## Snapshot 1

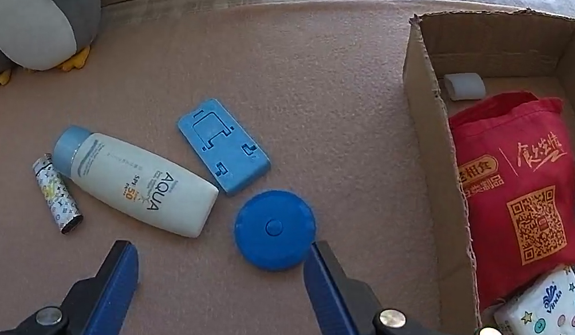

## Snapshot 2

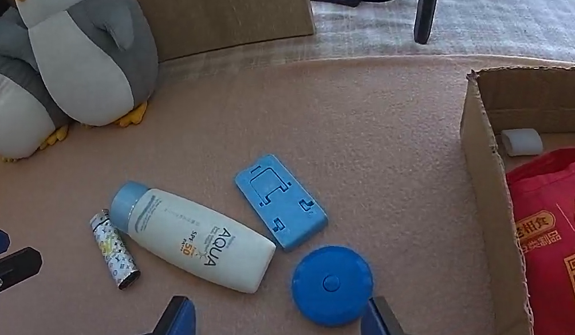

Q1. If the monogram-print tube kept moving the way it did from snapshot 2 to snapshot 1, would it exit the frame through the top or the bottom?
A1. the top

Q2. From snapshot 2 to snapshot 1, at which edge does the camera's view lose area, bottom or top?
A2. top

